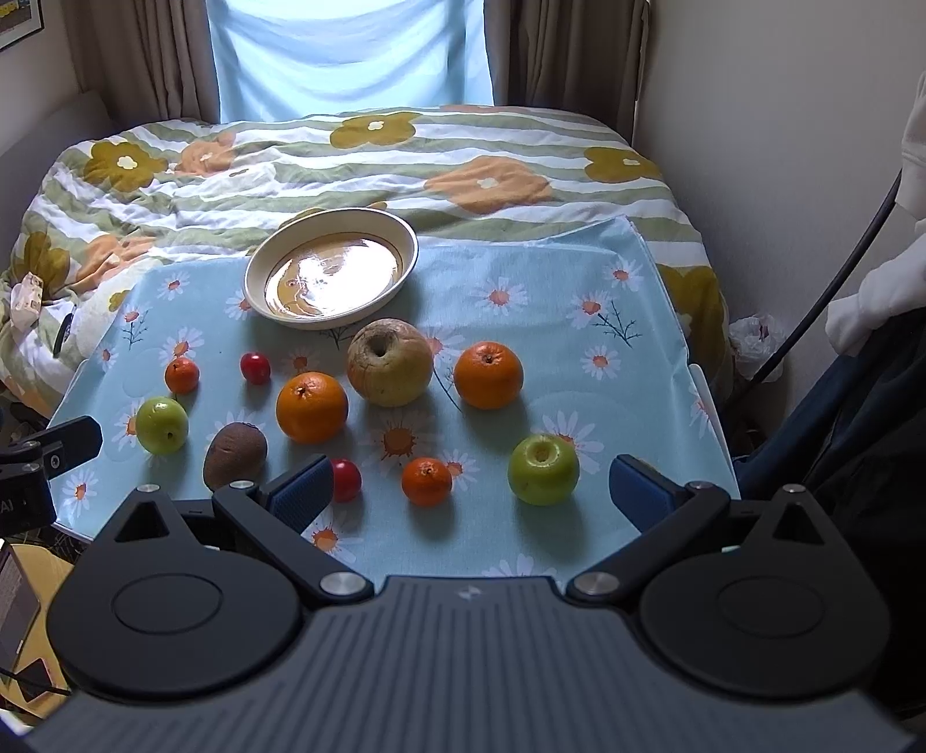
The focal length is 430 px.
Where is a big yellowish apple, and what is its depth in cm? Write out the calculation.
Location: (389, 361)
Edge pixels: (389, 318), (389, 408)
Apparent size = 408 - 318 = 90 px
True size ≈ 7.2 cm
Distance from the camera = focal length * true size / apparent size = 430 * 7.2 / 90 = 34.4 cm
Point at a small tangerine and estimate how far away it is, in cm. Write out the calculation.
Location: (426, 481)
Edge pixels: (401, 482), (452, 482)
Apparent size = 452 - 401 = 51 px
True size ≈ 3.7 cm
Distance from the camera = focal length * true size / apparent size = 430 * 3.7 / 51 = 31.2 cm
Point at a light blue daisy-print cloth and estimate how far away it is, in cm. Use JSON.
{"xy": [555, 324], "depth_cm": 43.0}
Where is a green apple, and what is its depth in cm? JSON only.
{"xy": [162, 424], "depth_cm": 30.2}
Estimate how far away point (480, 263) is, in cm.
48.8
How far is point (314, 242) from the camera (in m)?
0.503
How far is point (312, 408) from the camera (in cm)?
31.5
